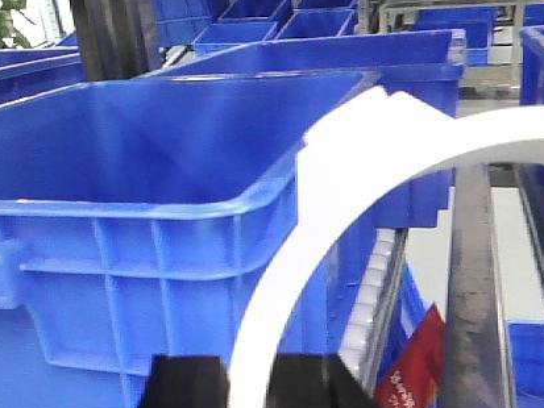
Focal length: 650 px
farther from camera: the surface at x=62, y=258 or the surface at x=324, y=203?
Probably the surface at x=62, y=258.
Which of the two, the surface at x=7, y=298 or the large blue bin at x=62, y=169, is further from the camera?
It's the large blue bin at x=62, y=169.
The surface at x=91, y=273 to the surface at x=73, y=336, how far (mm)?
My estimate is 42 mm.
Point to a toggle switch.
I don't see a toggle switch.
